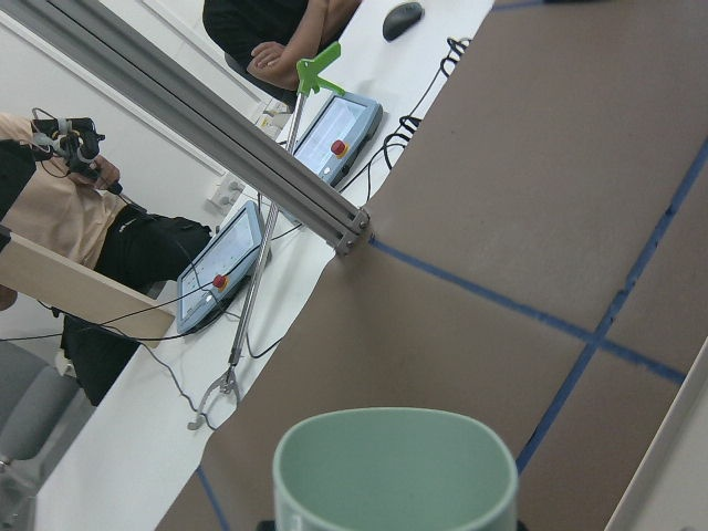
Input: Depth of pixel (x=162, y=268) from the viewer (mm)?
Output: From the lens, pixel (x=162, y=268) is about 1462 mm away.
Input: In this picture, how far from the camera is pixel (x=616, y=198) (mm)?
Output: The camera is separated from pixel (x=616, y=198) by 493 mm.
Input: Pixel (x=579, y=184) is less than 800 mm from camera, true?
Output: Yes.
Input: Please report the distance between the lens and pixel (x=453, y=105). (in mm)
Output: The distance from the camera to pixel (x=453, y=105) comes out to 744 mm.
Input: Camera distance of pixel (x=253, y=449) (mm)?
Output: Seen from the camera, pixel (x=253, y=449) lies at a depth of 678 mm.
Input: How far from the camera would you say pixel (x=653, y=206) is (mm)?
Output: The distance from the camera to pixel (x=653, y=206) is 464 mm.
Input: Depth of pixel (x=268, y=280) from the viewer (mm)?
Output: The camera sees pixel (x=268, y=280) at a depth of 1072 mm.
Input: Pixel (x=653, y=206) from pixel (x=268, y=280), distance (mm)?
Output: Between pixel (x=653, y=206) and pixel (x=268, y=280), the distance is 760 mm.
